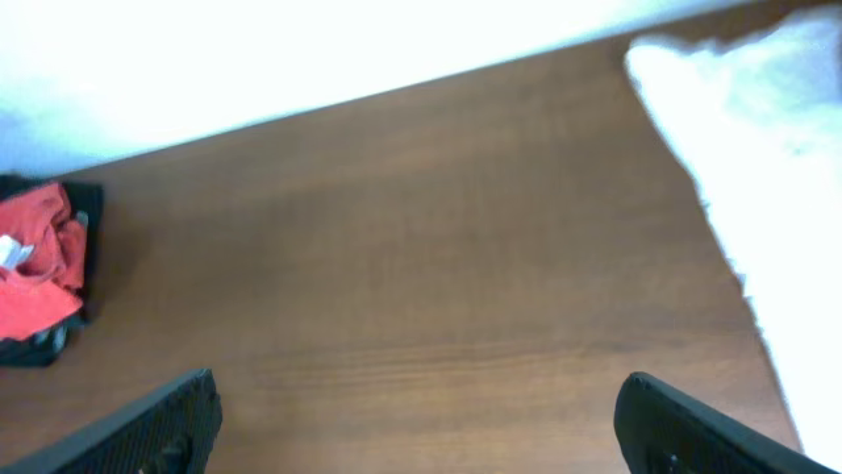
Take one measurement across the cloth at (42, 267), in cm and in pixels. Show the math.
Physical size ≈ 20.3 cm
Opposite edges: (42, 187), (42, 329)
Apparent size = 329 - 187 = 142 px
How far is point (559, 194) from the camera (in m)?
0.517
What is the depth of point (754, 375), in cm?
40.3
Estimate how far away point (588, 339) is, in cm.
45.0
